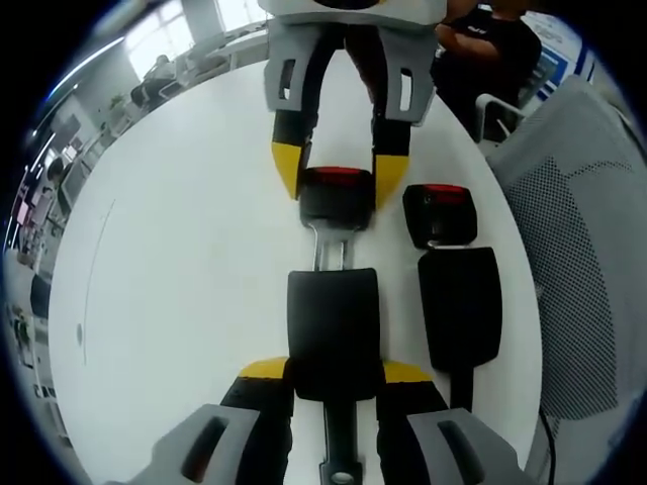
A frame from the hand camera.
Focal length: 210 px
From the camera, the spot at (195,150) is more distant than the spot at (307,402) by 3.7 inches.
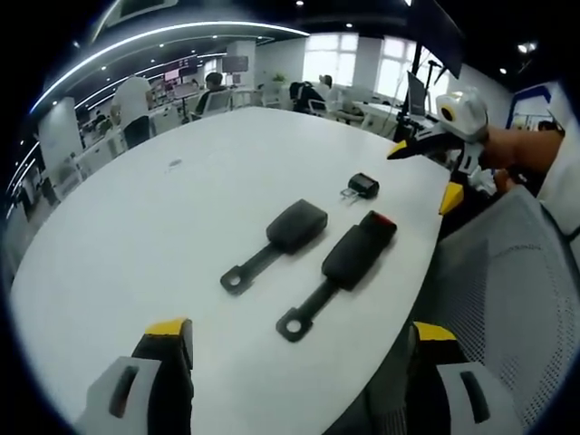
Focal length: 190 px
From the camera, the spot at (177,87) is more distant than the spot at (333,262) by 55.8 inches.
